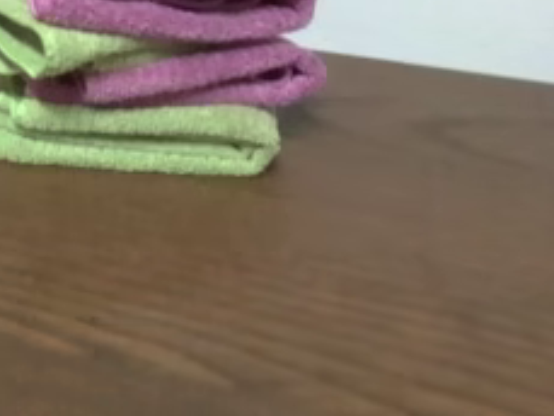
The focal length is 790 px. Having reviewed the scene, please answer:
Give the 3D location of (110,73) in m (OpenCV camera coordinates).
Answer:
(-0.084, -0.067, 0.386)

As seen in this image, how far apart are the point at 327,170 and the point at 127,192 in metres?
0.12

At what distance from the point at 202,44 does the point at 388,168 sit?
0.442ft

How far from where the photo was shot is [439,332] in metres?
0.36

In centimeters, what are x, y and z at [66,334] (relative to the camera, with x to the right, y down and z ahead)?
(-8.8, 5.3, 31.9)

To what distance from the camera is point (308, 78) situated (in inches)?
17.28

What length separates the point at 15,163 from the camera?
0.42m

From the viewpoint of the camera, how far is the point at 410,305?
0.37 m

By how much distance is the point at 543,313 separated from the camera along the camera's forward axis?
383mm

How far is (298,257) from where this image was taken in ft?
1.28

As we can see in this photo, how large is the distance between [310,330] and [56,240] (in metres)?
0.13

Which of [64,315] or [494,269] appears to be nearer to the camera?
[64,315]

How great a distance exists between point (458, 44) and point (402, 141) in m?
0.17

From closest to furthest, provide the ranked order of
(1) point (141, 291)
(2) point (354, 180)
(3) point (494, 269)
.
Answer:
(1) point (141, 291) → (3) point (494, 269) → (2) point (354, 180)

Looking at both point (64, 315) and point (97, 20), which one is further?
point (97, 20)

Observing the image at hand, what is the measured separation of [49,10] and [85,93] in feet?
0.17

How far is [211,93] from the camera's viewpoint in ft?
1.37

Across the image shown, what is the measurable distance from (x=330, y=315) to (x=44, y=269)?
5.11 inches

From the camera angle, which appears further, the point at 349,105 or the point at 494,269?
the point at 349,105

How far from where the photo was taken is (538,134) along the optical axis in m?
0.54

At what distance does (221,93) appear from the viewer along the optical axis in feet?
1.38

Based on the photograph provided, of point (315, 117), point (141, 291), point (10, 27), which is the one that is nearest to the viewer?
point (141, 291)

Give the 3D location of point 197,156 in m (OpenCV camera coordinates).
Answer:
(-0.045, -0.028, 0.430)
